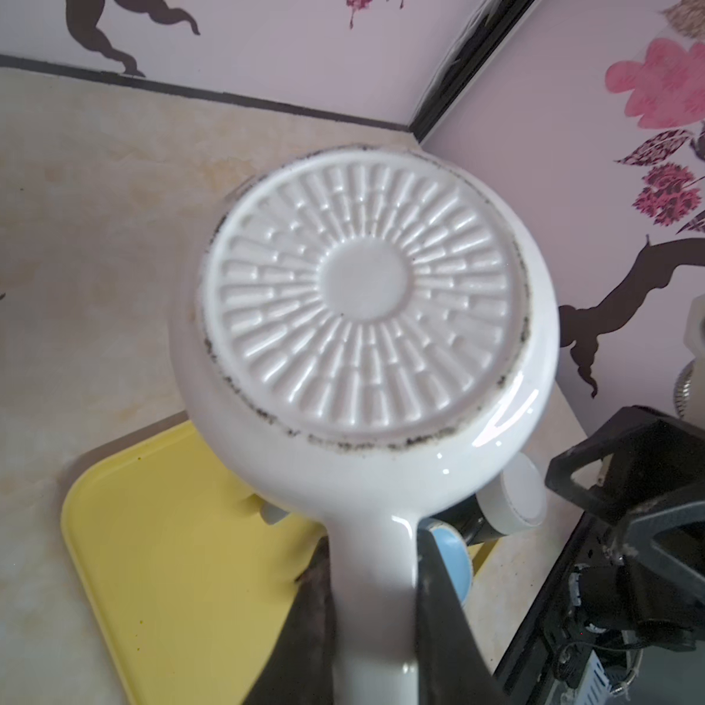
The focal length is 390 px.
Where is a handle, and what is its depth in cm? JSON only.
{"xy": [372, 544], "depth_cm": 7.5}
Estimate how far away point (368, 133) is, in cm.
70.6
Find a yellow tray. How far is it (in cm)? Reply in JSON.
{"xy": [188, 571], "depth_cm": 29.0}
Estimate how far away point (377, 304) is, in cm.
8.9
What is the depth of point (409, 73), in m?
0.738
